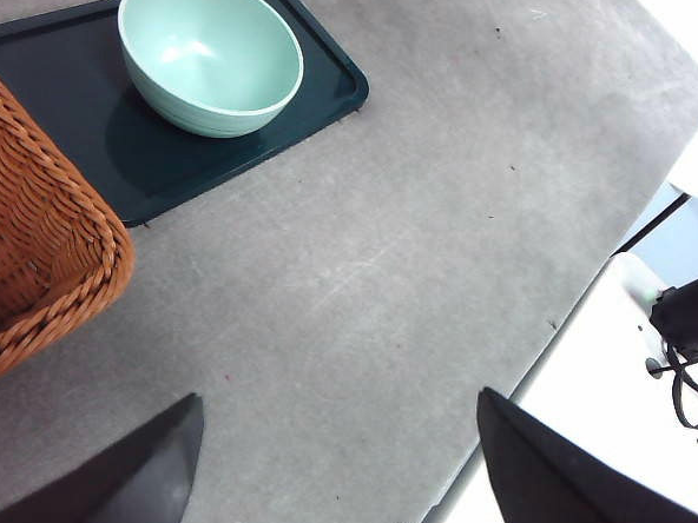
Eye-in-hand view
Q: How far away is the basket at (28,252) from the hand's fingertips, in cm?
A: 24.7
